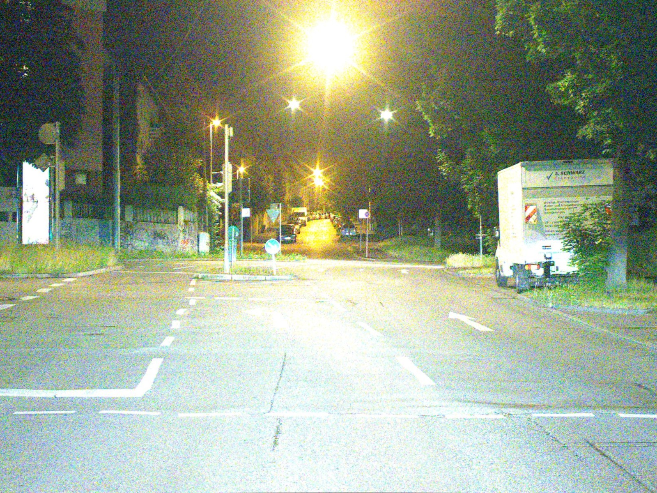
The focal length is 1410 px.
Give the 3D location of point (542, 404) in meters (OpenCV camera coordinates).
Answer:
(1.91, 1.40, 12.55)

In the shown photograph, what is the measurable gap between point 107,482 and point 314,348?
9277 mm

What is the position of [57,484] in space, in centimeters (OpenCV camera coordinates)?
(-160, 140, 835)

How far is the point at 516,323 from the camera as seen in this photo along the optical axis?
77.5 feet

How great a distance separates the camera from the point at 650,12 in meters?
25.6

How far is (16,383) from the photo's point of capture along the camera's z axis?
44.4 feet

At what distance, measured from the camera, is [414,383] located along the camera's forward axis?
14170mm

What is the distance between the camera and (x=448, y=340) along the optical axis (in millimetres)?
19408

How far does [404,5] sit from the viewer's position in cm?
4467

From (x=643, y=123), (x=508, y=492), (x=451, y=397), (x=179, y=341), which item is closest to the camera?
(x=508, y=492)

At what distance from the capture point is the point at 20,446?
991 centimetres

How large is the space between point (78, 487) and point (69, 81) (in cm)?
4473

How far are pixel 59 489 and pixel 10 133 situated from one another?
4136 cm

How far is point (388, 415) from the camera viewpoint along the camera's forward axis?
11.8 meters

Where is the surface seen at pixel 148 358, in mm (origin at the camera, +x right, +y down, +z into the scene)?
(-2066, 1283, 16184)

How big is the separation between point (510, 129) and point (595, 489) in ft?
114

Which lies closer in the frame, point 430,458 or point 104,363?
point 430,458

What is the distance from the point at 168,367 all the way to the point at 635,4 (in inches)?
553

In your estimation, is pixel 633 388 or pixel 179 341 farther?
pixel 179 341

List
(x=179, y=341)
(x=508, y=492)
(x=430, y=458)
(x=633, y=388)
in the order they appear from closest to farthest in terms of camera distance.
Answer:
(x=508, y=492), (x=430, y=458), (x=633, y=388), (x=179, y=341)

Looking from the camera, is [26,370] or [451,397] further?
[26,370]

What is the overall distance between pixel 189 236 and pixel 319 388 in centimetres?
5987

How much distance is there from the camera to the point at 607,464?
9372 mm
